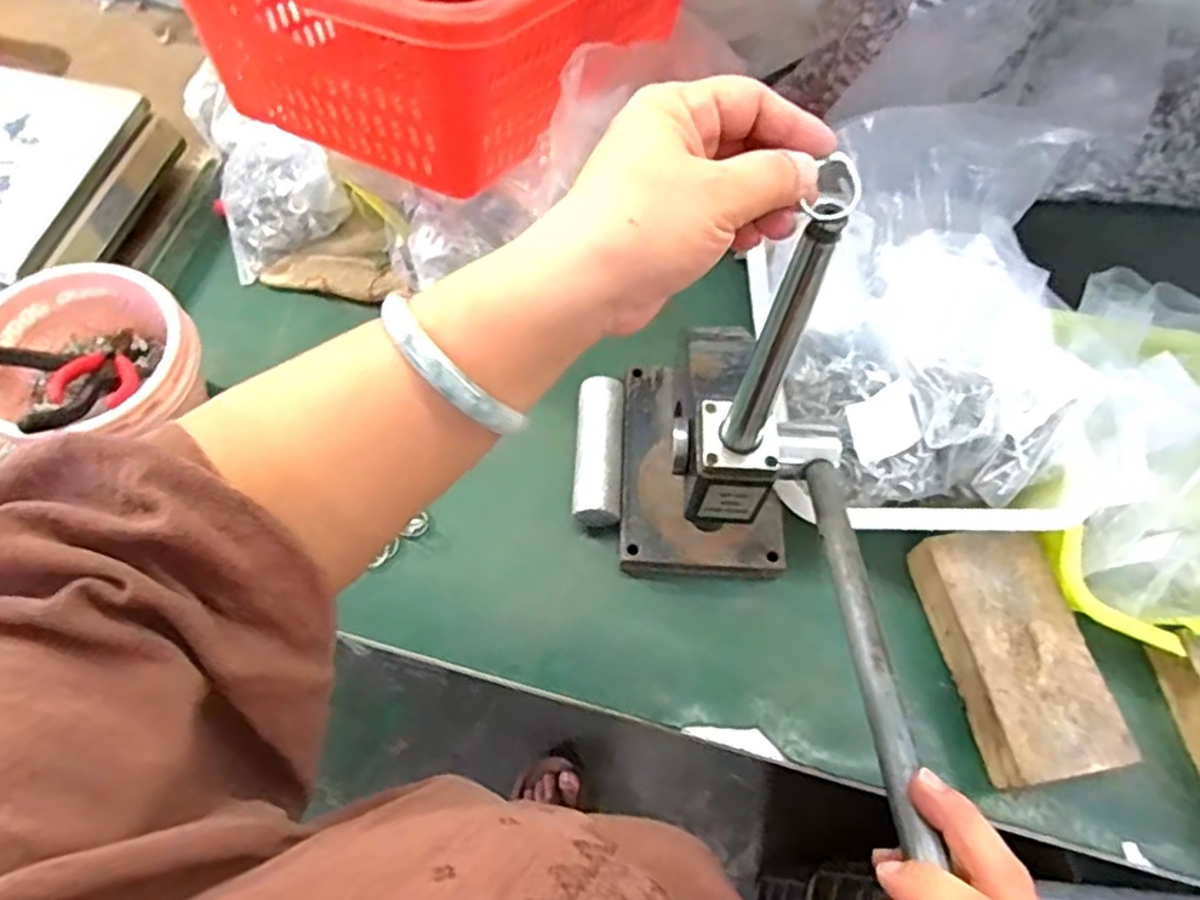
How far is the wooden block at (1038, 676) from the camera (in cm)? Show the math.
Endpoints: (965, 532), (1066, 780)
Actual size ≈ 20.2 cm
Apparent size = √((1066 - 965)² + (780 - 532)²) = 268 px
Focal length ≈ 740 px
Depth = focal length · actual size / apparent size = 740 · 20.2 / 268 = 55.8 cm
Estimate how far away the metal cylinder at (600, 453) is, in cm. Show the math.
Endpoints: (600, 376), (596, 529)
Actual size ≈ 13.1 cm
Apparent size = √((600 - 596)² + (529 - 376)²) = 153 px
Depth = focal length · actual size / apparent size = 740 · 13.1 / 153 = 63.4 cm
